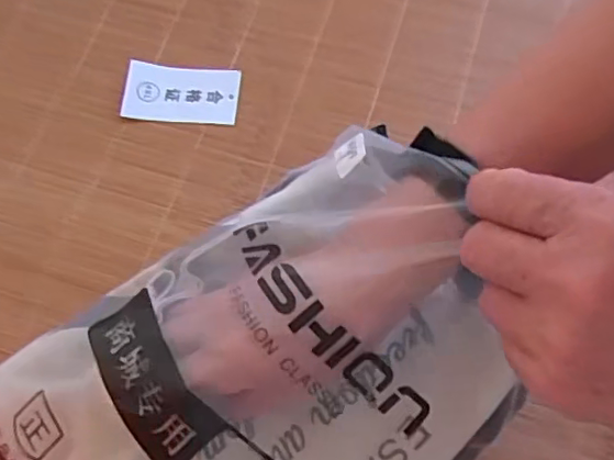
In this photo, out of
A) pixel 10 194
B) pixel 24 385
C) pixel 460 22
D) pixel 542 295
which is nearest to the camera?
pixel 542 295

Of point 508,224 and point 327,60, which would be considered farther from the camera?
point 327,60

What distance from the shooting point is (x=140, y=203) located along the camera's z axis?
0.483 m

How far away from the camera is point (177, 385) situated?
0.315 m

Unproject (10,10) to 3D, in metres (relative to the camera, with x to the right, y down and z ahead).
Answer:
(-0.257, -0.191, 0.555)

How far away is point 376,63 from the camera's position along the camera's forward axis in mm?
526

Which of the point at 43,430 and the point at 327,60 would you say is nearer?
the point at 43,430

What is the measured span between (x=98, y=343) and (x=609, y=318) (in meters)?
0.262

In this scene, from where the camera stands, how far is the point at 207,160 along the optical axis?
49.9 centimetres

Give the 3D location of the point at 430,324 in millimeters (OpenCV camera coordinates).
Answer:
(73, 56, 384)

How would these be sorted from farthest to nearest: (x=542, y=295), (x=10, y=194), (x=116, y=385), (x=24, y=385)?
1. (x=10, y=194)
2. (x=24, y=385)
3. (x=116, y=385)
4. (x=542, y=295)

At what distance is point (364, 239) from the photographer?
30.6cm

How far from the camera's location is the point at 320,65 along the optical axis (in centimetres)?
53.1

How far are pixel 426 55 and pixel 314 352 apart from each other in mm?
313

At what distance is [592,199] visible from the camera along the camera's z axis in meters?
0.217

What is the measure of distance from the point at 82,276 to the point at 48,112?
0.148 m

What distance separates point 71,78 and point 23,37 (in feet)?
0.204

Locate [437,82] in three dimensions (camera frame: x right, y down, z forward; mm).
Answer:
(104, -117, 515)

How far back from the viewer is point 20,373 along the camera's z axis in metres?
0.380

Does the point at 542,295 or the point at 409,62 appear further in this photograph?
the point at 409,62

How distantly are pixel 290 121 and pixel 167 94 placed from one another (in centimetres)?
10.3

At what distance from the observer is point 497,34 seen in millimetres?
524

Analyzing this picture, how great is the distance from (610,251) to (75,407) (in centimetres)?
29.3
